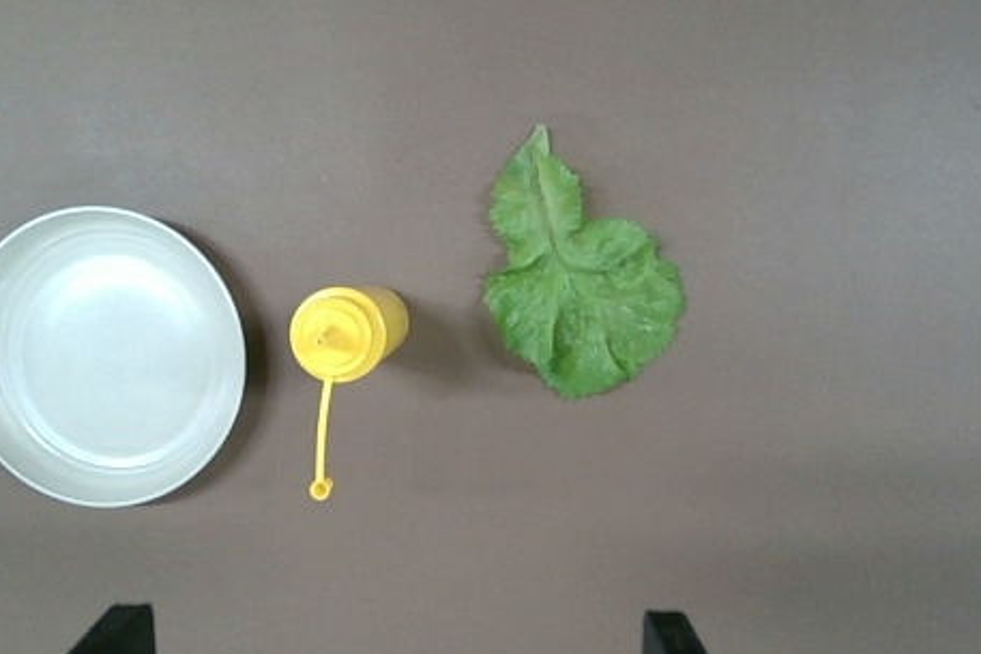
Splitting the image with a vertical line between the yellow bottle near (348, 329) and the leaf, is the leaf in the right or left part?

Right

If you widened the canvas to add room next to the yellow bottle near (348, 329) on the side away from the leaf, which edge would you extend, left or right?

Left

